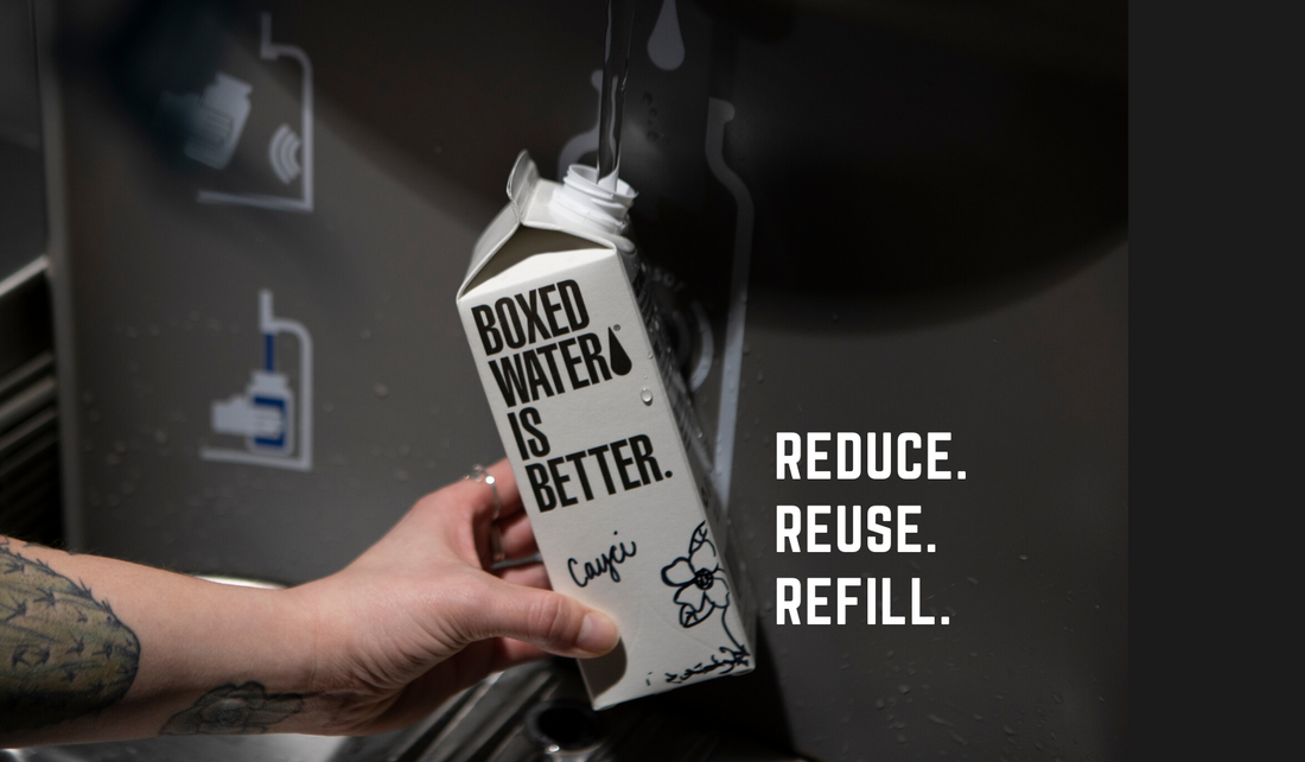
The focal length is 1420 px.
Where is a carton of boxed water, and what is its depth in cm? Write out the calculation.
Position in the image: (602, 433)
Opposite edges: (520, 156), (683, 684)
Span in the image = √((683 - 520)² + (684 - 156)²) = 553 px
True span ≈ 18.8 cm
Distance from the camera = focal length × true span / span in the image = 1420 × 18.8 / 553 = 48.3 cm
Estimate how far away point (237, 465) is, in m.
0.64
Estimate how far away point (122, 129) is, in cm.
61.0
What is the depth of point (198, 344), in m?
0.63
